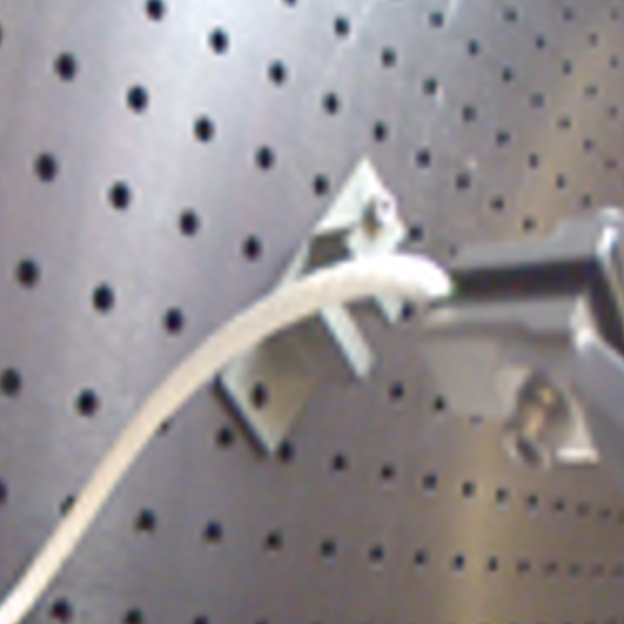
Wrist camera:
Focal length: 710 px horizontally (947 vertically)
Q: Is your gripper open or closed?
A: Can't tell; the gripper isn't clearly visible.
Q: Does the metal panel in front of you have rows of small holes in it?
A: Yes, it does.
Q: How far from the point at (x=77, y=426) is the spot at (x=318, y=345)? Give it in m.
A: 0.08
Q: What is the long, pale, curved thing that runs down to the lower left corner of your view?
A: It looks like an off-white cable or tube.
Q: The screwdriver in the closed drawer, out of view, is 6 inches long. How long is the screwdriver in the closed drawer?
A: 6 inches
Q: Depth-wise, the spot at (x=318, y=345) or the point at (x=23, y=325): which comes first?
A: point at (x=23, y=325)
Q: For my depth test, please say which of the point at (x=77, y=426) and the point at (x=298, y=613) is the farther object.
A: point at (x=298, y=613)
